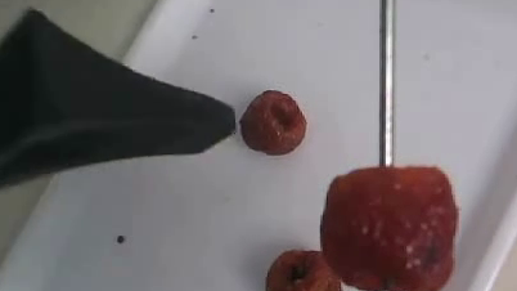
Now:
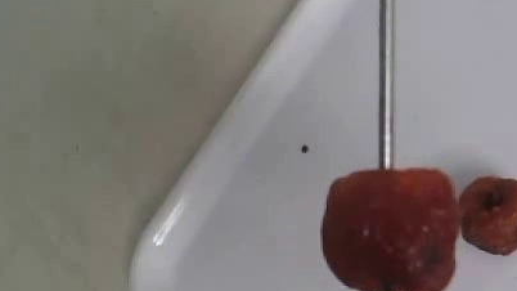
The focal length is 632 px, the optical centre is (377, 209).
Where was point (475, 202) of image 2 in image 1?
[281, 276]
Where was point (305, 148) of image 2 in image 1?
[121, 239]
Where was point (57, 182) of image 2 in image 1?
out of view
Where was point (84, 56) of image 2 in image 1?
out of view
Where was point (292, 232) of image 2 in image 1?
out of view
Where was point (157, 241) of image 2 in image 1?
out of view
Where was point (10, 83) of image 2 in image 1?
out of view
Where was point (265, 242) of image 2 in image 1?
out of view
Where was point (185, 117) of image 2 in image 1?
out of view
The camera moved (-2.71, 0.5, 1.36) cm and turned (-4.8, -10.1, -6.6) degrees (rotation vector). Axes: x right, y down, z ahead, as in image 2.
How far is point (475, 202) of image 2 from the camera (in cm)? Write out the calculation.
In image 1: (281, 276)
Lens distortion: small
Corrected for the turn = (281, 276) rotated by (4.8, 10.1, 6.6) degrees = (389, 217)
Disparity in x = 389 - 475 = -86 px
Pixels from centre = 389 - 377 = 12 px
Depth = (focal length * move right - pixels from centre * move ahead) / disparity = (632 * (-2.71) - 12 * 1.36) / (-86) = (-1712.72 - 16.32) / (-86) = -1729.04 / (-86) = 20.1 cm
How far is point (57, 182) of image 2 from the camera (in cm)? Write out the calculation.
In image 1: out of view, so can't triangulate
Estimated depth: about 33.7 cm
